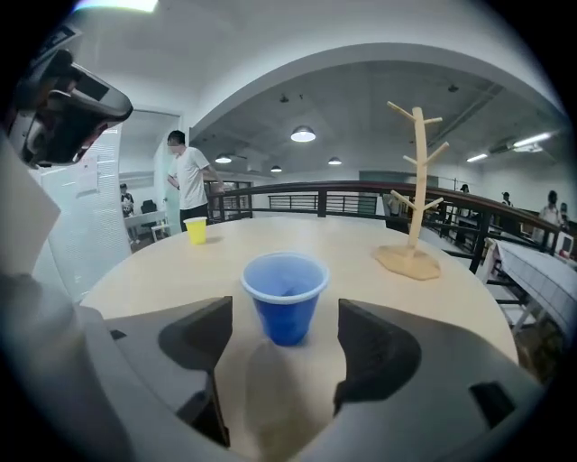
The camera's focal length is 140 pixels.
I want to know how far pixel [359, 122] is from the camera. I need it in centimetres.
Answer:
Roughly 333.0 centimetres.
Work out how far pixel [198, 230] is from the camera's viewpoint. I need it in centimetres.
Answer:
Roughly 38.2 centimetres.
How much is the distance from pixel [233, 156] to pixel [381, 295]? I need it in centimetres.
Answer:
Roughly 519.3 centimetres in a straight line.
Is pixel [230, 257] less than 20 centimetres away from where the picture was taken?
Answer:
no
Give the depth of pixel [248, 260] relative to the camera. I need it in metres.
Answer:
Depth: 0.289 metres.
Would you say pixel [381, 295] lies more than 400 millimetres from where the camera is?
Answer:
no
